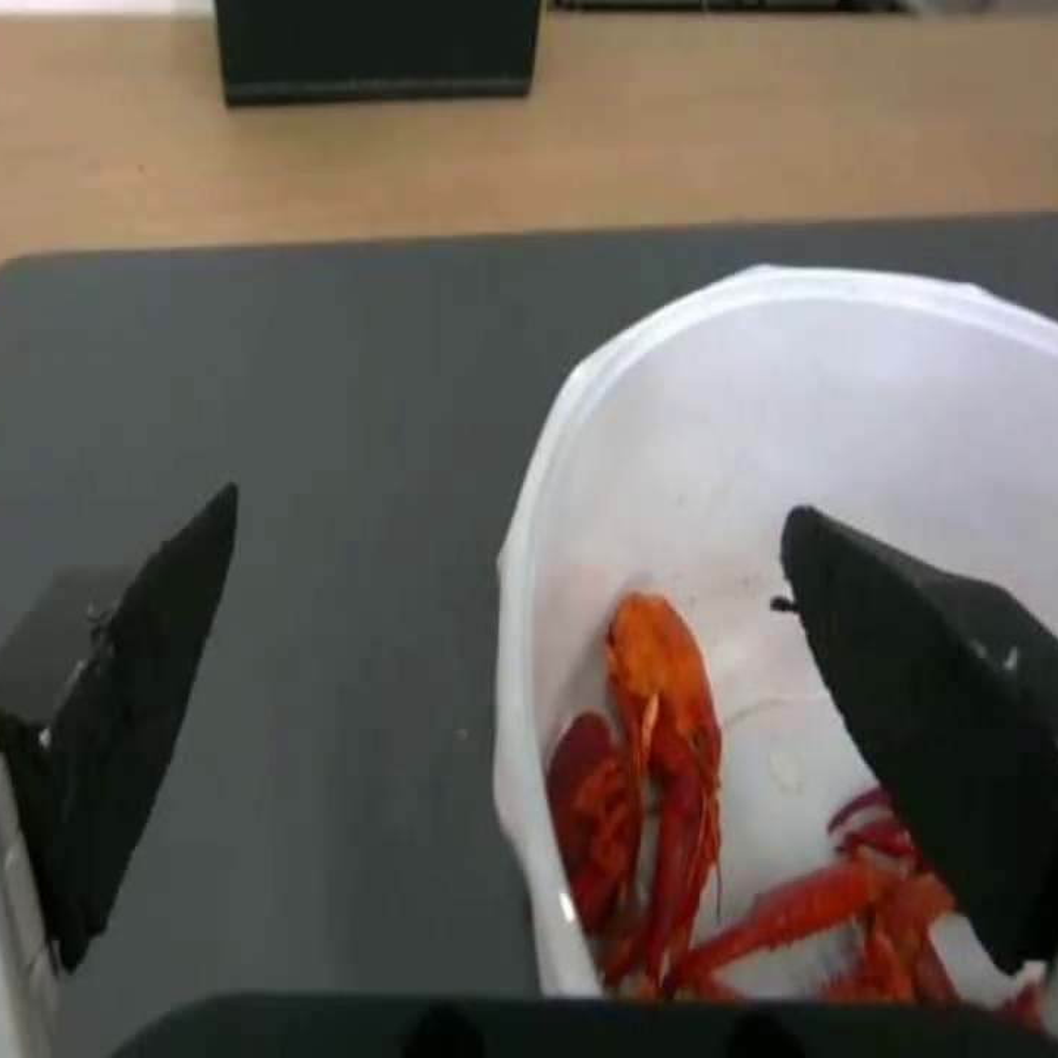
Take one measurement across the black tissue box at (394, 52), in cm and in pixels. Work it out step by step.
Physical size ≈ 20.2 cm
Edge pixels: (221, 52), (534, 52)
Size in pixels = 534 - 221 = 313 px
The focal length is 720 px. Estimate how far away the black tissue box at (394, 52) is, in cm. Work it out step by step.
Depth = focal length × physical size / size in pixels = 720 × 20.2 / 313 = 46.5 cm
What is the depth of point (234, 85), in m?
0.465
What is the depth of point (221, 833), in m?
0.219
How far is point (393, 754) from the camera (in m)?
0.238
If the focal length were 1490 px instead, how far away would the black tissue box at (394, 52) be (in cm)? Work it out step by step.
Depth = focal length × physical size / size in pixels = 1490 × 20.2 / 313 = 96.2 cm
